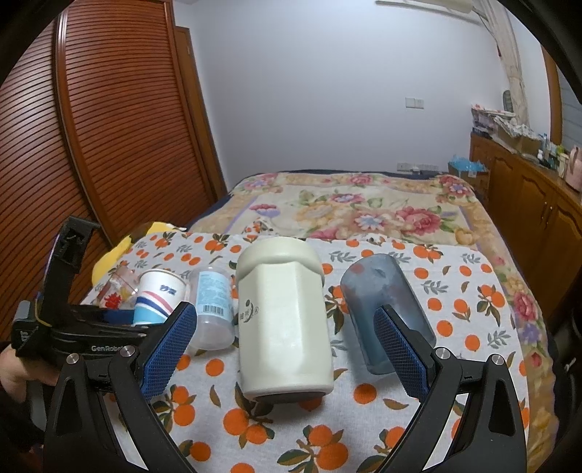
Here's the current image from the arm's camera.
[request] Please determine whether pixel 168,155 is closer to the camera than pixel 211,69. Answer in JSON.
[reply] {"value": true}
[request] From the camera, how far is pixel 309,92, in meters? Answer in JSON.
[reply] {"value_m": 1.601}
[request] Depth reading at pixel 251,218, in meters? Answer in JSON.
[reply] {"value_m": 0.918}
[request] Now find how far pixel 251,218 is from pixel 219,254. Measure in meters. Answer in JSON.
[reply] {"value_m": 0.578}
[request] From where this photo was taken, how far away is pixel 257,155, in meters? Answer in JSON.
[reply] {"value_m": 2.094}
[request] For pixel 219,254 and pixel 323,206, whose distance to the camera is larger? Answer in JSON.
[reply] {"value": "pixel 323,206"}
